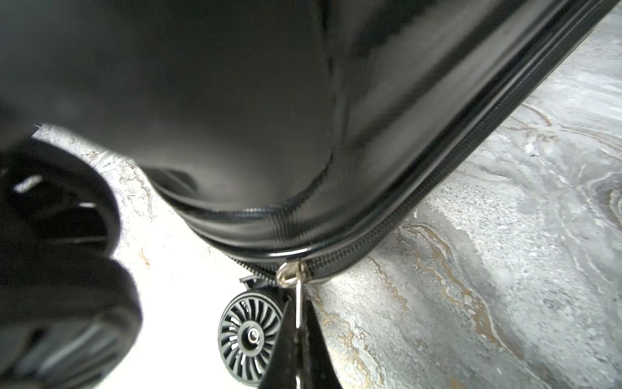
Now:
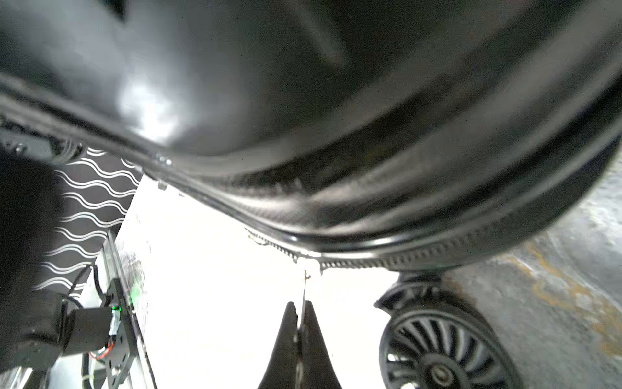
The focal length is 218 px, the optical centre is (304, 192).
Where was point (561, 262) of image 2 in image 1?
[448, 274]
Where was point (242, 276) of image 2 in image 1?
[176, 276]
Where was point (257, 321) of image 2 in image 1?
[192, 326]
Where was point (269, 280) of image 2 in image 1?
[212, 282]
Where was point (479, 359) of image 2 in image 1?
on the gripper
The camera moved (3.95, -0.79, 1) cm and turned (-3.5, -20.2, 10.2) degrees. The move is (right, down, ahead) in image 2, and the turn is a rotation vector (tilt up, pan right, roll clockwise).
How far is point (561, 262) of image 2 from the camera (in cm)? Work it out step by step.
Match in image 1: (448, 274)
Lens distortion: small
Without the rotation = (448, 274) rotated by (3.5, 20.2, -10.2) degrees = (613, 244)
Parallax in x = 613 - 561 = 52 px
Pixels from centre = 613 - 304 = 309 px
Depth = (focal length × move right - pixels from centre × move ahead) / parallax = (218 × 3.95 - 309 × 1) / 52 = (861.1 - 309) / 52 = 552.1 / 52 = 10.6 cm
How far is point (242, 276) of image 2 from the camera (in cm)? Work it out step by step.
Match in image 1: (176, 276)
Lens distortion: small, but non-square pixels can throw off triangulation
Depth by eye ≈ 24.3 cm
